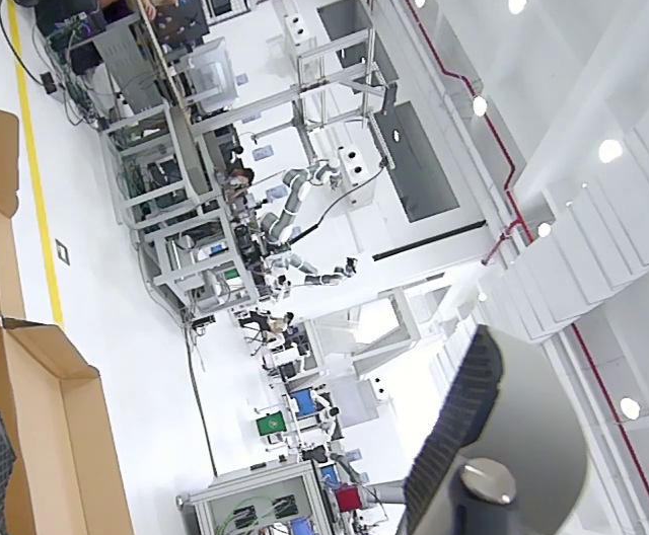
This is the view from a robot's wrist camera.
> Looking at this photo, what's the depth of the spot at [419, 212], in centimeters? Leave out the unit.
631.8
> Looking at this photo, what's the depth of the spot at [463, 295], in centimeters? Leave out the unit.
647.6
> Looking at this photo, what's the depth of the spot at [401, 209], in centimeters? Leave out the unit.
628.4
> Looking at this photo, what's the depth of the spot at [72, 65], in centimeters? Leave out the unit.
348.6
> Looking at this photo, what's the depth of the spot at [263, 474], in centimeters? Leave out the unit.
284.1
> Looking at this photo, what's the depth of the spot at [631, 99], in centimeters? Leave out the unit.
406.1
